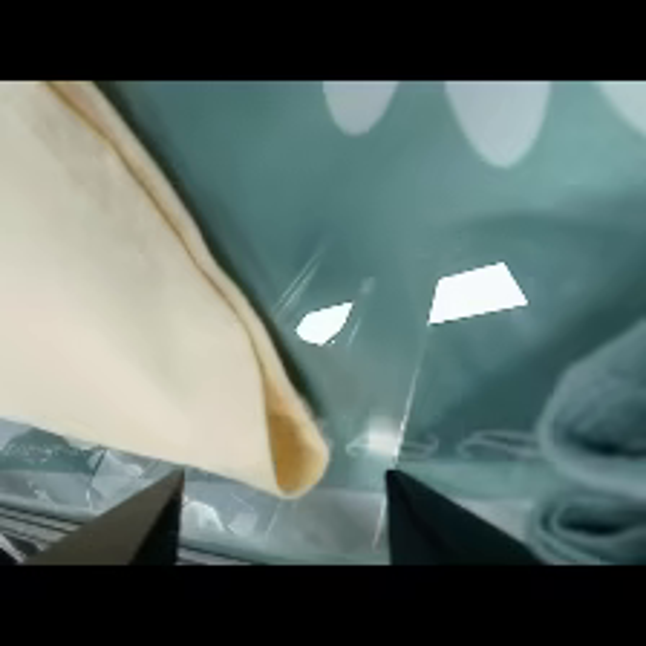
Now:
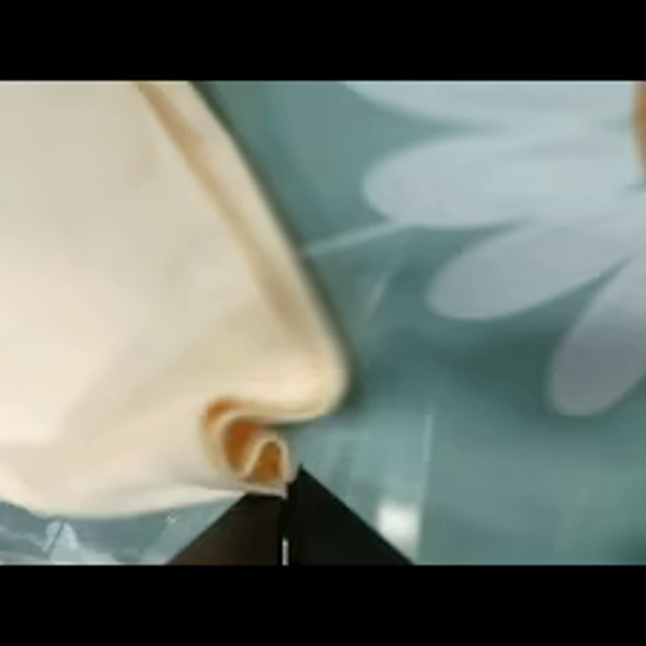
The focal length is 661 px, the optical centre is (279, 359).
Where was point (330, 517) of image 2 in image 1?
on the gripper
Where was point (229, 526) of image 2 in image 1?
on the gripper
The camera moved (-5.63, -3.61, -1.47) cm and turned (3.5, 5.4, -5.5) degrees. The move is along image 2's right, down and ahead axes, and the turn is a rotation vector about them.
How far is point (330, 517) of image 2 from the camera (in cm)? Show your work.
In image 1: it moves with the camera, so can't triangulate
Depth ≈ 15.5 cm
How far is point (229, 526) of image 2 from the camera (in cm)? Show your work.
In image 1: it moves with the camera, so can't triangulate
Depth ≈ 14.9 cm
